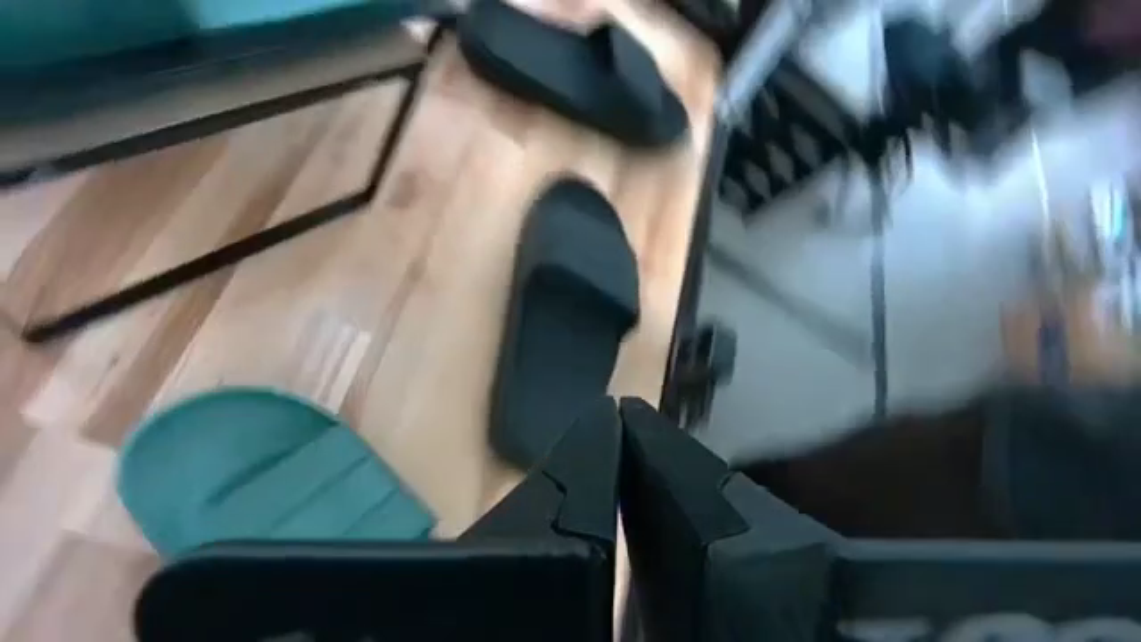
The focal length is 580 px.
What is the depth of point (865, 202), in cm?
266.6
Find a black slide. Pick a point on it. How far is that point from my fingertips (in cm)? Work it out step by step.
Where the fingertips would meet: pixel (628, 427), depth ≈ 11.0 cm
Black slide: pixel (573, 309), depth ≈ 40.0 cm
Forward = object depth − fingertip depth = 40.0 − 11.0 = 29.0 cm
Right of the fingertips ≈ -1.1 cm
Down from the fingertips ≈ -3.1 cm
Distance = √(forward² + right² + down²) = √(29.0² + (-1.1)² + (-3.1)²) = 29.2 cm
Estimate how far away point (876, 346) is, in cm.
230.4
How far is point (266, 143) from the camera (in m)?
0.377
